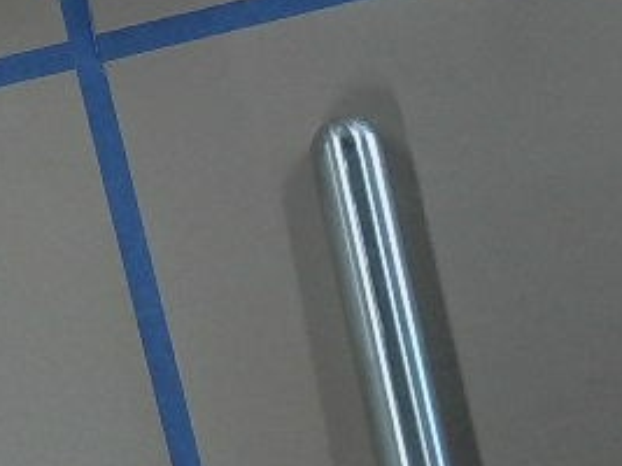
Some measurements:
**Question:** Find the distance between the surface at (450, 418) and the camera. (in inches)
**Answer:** About 15.0 in from the camera.

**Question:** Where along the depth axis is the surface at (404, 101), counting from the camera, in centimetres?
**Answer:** 37.9 cm, roughly.

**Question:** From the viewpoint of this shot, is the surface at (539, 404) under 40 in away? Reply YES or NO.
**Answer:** YES

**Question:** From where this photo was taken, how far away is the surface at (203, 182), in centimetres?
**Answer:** 37.2 cm from the camera.

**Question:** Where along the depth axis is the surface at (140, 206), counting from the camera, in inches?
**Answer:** Maybe 14.6 in.

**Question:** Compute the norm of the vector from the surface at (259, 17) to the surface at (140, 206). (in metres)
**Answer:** Around 0.077 m, point to point.

